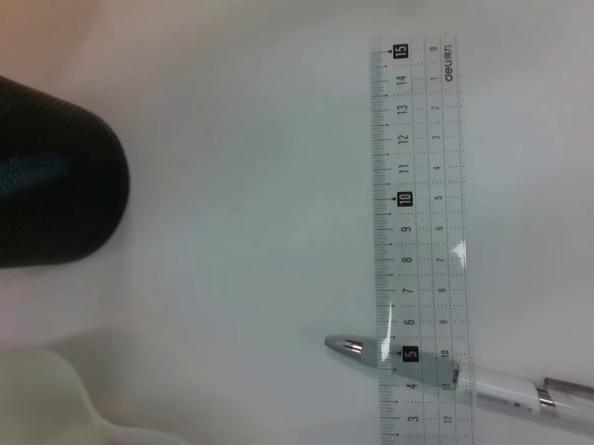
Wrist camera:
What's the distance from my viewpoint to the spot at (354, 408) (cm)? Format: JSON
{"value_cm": 24.4}

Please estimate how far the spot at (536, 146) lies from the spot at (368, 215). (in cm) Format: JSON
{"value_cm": 7.3}

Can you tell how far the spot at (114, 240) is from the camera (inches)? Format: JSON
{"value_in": 10.6}

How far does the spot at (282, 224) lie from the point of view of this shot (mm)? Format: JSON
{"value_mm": 252}

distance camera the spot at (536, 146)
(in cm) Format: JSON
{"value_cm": 23.3}

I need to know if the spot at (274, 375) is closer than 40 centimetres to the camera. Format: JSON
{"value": true}

